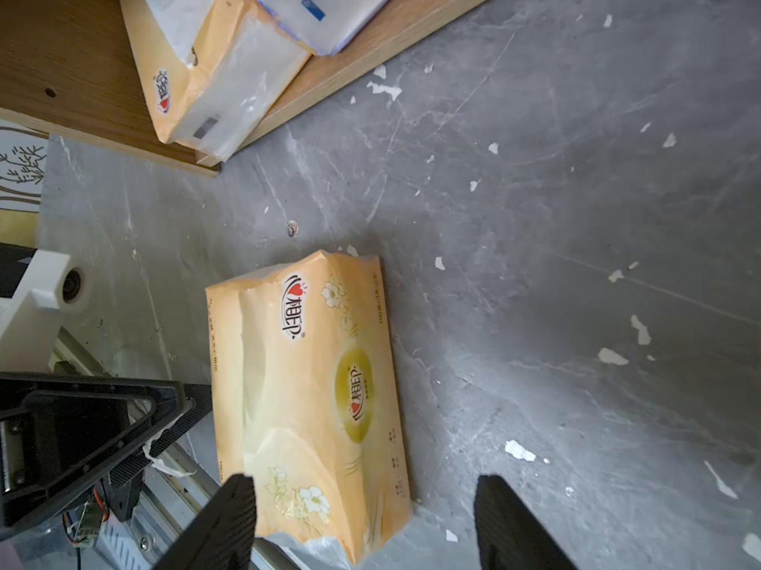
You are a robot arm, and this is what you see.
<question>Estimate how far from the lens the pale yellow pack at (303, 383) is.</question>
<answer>around 16.8 centimetres</answer>
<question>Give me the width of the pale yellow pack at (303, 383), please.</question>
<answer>around 10.0 centimetres</answer>
